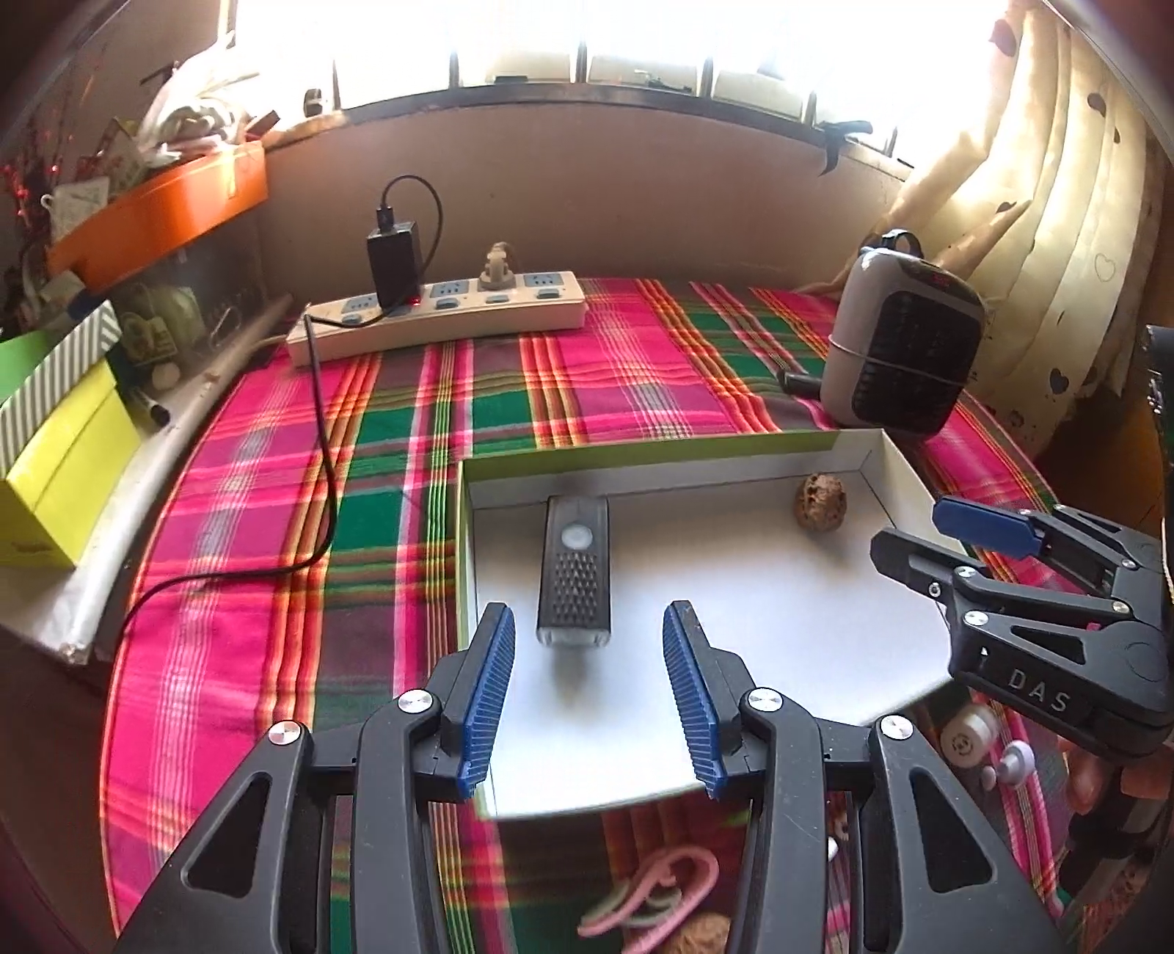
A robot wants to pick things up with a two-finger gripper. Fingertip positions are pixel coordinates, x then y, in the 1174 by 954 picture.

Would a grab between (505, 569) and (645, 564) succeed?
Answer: Yes

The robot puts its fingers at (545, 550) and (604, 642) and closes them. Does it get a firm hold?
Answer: No

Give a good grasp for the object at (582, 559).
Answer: [[517, 579], [632, 583]]

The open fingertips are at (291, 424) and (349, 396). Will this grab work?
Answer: Yes

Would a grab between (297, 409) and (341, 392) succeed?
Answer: Yes

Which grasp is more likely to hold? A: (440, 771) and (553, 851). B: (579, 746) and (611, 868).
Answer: B

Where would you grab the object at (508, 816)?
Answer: [[580, 775], [586, 845]]

